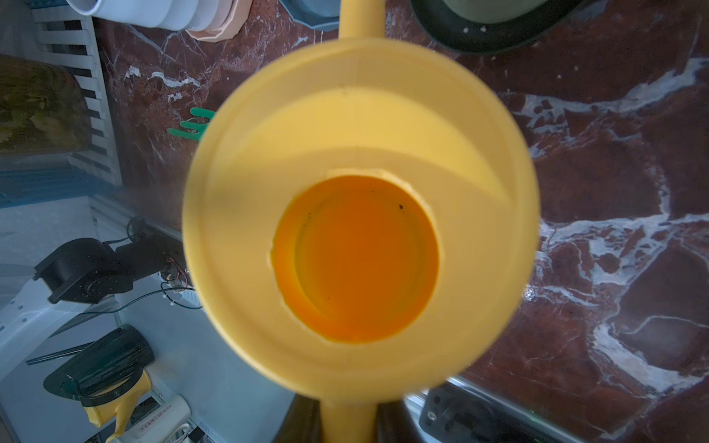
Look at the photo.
Question: Tell me if the spot at 283,384 is beyond 9 centimeters from the camera.
Answer: no

Question: At what distance from the camera does the spot at 612,366 appear?
Answer: 20.0 centimeters

Question: From the camera, how far is the spot at 181,373?
Answer: 61.1 centimeters

Question: How far does the spot at 212,58 lie from the point of view of this shot?
Answer: 31.6 centimeters

Question: Depth-wise, which is further back, the spot at 192,223 or the spot at 537,91?
Answer: the spot at 537,91

Question: What's the camera depth reading for the spot at 128,356?
Answer: 63.7 centimeters

